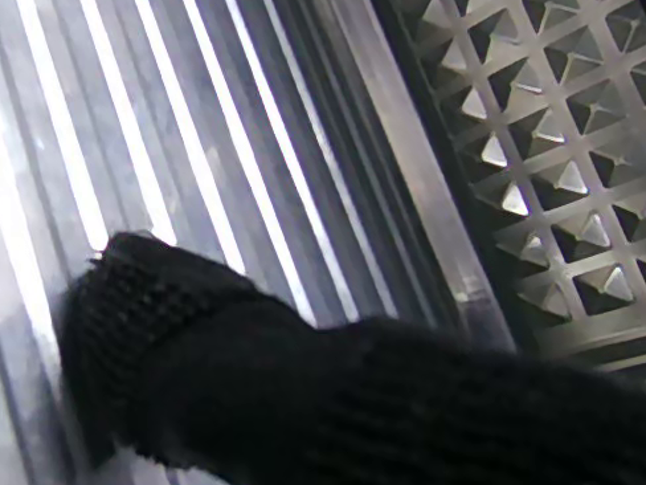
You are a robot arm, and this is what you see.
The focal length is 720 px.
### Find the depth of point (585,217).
29.1cm.

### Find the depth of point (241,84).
18.0cm.

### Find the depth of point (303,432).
7.3cm.

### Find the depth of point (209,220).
15.0cm.

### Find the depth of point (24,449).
9.4cm.

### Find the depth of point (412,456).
6.7cm.

